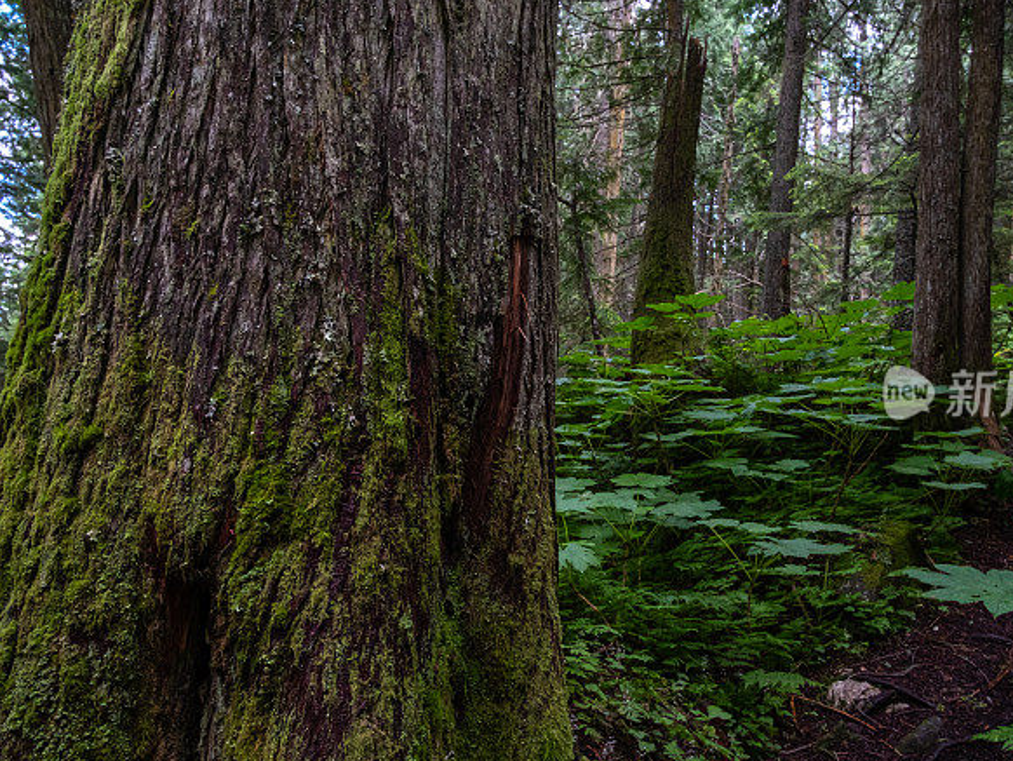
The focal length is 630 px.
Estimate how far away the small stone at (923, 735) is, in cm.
255.7
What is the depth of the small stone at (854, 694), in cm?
285.4
